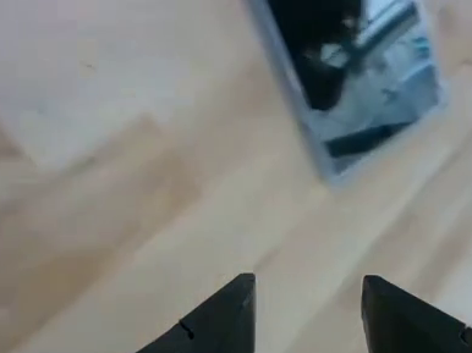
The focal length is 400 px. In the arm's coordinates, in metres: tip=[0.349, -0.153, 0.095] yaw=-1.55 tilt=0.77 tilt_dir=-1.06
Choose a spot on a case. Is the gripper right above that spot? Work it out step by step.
Case: pixel (368, 92)
Where the gripper would land: (171, 264)
Error right in the picture ≈ 0.126 m
Error up in the picture ≈ 0.099 m
Picture right, in the arm's axes = (cos(yaw), sin(yaw)) = (cos(-1.55), sin(-1.55)) = (0.021, -1.000)
Picture up, in the arm's axes = (-sin(yaw), cos(yaw)) = (1.000, 0.021)
Move = error right × picture right + error up × picture up = 0.126 × (0.021, -1.000) + 0.099 × (1.000, 0.021) = (0.102, -0.124) m
New position = tip + move = (0.349, -0.153) + (0.102, -0.124) = (0.451, -0.277) m
Length of the move = √(0.102² + (-0.124)²) = 0.161 m
Lined up (within 0.02 m)? 0.161 ≥ 0.02, so no
